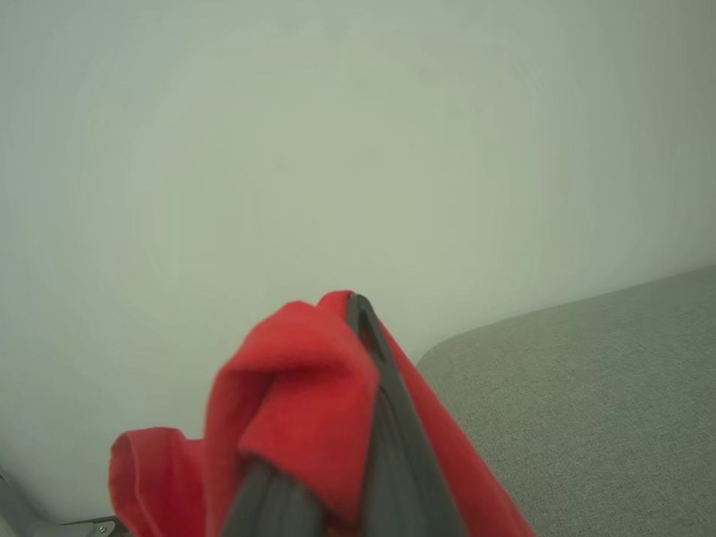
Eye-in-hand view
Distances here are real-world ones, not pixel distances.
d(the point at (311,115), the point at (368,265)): 23 cm
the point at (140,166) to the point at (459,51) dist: 48 cm
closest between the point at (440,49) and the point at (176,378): the point at (440,49)
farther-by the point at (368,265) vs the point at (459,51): 10 cm
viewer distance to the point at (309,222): 57 cm
